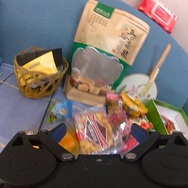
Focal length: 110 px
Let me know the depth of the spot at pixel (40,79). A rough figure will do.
about 19 centimeters
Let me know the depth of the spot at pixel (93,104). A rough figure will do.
about 29 centimeters
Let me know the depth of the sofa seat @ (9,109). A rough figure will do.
about 18 centimeters
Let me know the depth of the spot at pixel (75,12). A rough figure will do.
about 23 centimeters
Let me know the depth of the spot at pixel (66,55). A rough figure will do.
about 29 centimeters
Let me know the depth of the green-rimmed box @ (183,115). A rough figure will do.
about 40 centimeters
